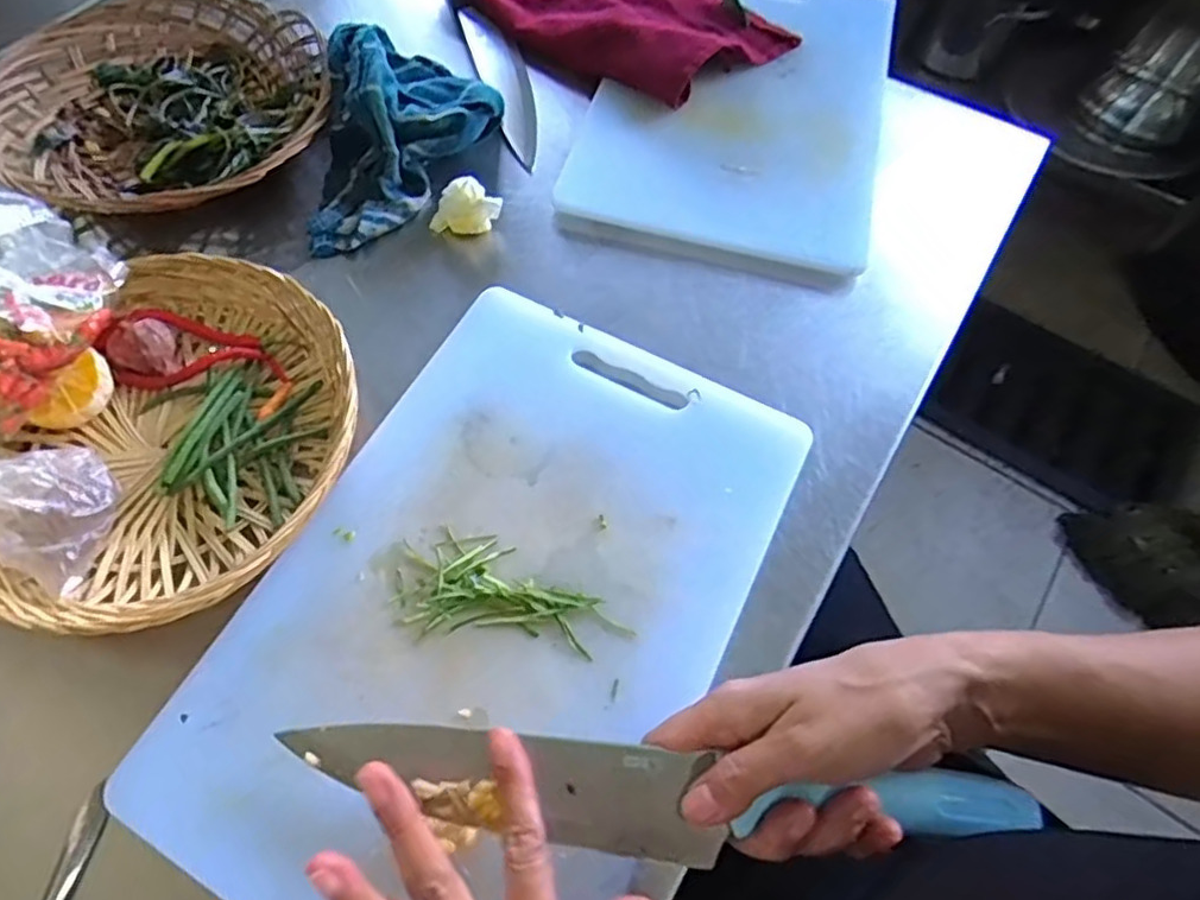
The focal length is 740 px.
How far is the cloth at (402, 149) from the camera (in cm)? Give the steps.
Edges: (348, 23), (348, 253)
Actual size: about 16.7 cm
Apparent size = 253 - 23 = 230 px
Distance from the camera = focal length * actual size / apparent size = 740 * 16.7 / 230 = 53.7 cm
